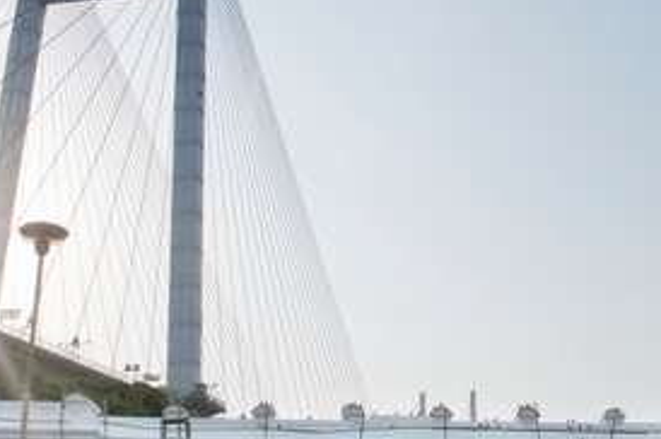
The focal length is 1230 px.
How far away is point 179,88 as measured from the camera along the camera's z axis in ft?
228

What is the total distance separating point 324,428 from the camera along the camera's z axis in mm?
41397

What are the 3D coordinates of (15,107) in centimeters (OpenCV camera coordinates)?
(-1798, -639, 7102)

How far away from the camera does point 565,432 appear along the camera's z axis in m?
41.4

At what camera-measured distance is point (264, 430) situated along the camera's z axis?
134 feet

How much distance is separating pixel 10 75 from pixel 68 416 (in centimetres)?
3682

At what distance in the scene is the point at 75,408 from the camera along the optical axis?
132 feet

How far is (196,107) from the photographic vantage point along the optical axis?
6913 centimetres

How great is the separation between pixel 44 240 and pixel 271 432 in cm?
1578

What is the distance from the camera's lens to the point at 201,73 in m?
70.1

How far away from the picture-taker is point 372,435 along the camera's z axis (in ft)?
135

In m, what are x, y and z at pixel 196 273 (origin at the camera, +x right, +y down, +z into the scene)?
(-7.16, 2.92, 66.10)

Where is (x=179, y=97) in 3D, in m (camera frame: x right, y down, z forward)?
(-8.41, -6.78, 69.29)

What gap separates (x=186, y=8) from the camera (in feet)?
230

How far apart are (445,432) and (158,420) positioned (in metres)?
9.68
